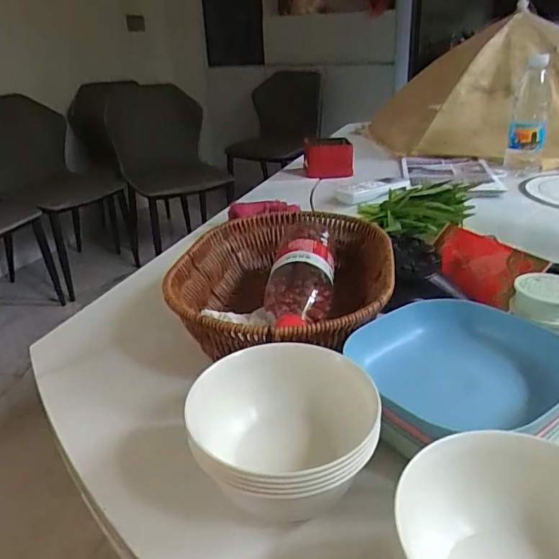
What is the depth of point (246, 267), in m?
0.439
